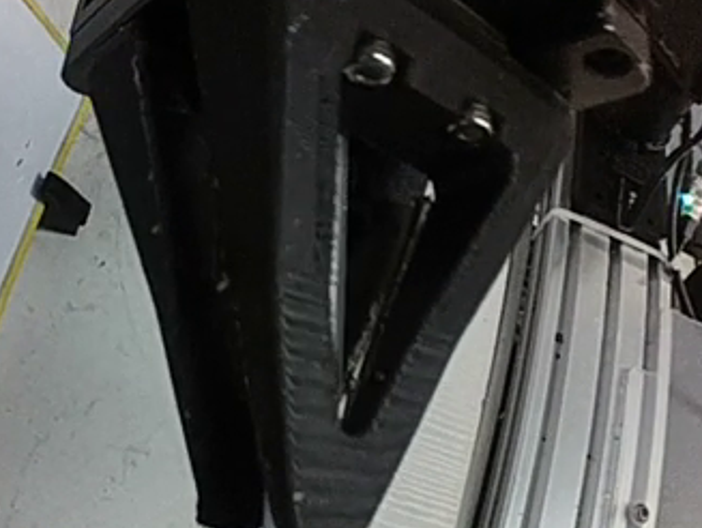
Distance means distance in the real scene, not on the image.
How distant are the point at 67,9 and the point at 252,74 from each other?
41.7 centimetres

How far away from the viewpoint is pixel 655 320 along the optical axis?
418 mm

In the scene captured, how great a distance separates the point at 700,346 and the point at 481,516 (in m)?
0.191

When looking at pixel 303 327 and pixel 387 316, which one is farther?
pixel 387 316

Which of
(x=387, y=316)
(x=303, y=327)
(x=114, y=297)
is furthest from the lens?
(x=114, y=297)

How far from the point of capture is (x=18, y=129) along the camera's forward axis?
0.315 m

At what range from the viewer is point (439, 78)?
0.100 meters

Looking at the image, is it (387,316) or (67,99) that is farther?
(67,99)

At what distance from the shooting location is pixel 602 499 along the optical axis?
346mm

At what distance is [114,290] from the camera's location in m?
0.344

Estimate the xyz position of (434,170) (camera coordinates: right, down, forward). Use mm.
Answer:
(14, -15, 117)

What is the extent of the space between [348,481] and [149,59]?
0.227ft

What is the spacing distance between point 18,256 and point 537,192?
0.874 ft

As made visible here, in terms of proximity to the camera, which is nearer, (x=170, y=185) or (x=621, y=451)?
(x=170, y=185)

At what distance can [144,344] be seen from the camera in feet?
1.096

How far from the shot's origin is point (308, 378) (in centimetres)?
9.1

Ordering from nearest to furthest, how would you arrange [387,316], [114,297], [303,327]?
[303,327]
[387,316]
[114,297]

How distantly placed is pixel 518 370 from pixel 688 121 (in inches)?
8.88

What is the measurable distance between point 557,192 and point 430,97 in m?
0.370

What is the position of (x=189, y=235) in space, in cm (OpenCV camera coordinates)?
(-2.4, -0.4, 10.5)

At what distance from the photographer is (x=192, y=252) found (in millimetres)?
105

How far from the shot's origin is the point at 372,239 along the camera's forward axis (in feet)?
0.401

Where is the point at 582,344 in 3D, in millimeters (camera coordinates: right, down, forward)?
(130, 43, 394)
